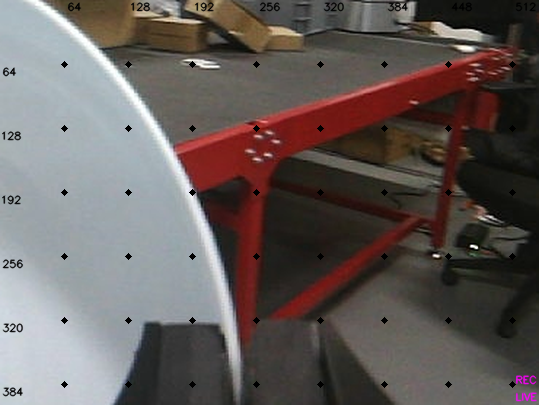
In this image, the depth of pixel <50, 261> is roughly 0.16 metres.
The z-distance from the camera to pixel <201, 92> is 1.47 metres.
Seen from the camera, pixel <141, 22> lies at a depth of 2.04 metres.
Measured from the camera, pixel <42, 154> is 0.15 metres away.
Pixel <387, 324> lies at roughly 2.32 metres from the camera.
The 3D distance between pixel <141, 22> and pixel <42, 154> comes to 1.98 metres.
